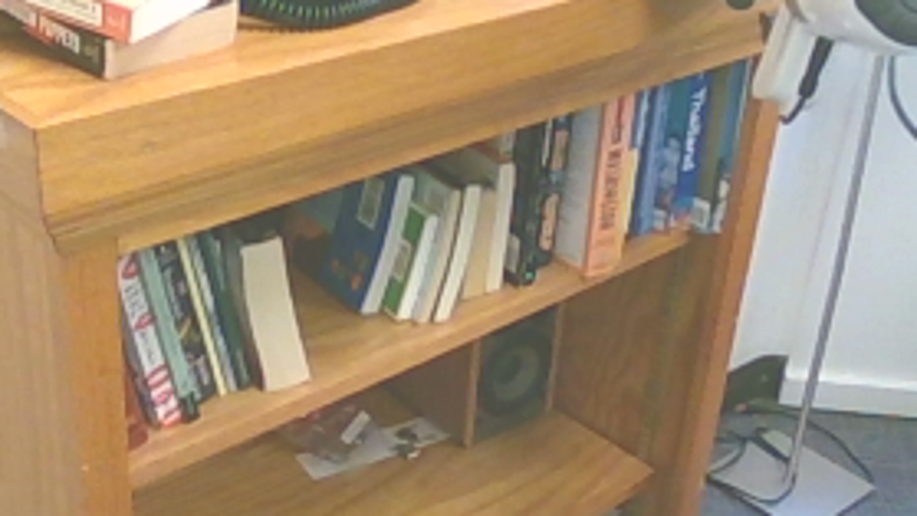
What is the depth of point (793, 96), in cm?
87.9
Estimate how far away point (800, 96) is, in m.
0.88
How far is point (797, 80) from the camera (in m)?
0.88
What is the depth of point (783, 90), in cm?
89.6
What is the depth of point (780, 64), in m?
0.89
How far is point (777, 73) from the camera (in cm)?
89.2
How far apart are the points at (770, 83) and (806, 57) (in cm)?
3.3
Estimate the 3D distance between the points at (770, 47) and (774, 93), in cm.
4.5
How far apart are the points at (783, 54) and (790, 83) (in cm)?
2.1
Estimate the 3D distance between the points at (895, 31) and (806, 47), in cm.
17.5
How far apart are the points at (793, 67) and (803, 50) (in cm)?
1.2
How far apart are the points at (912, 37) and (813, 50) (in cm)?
16.0
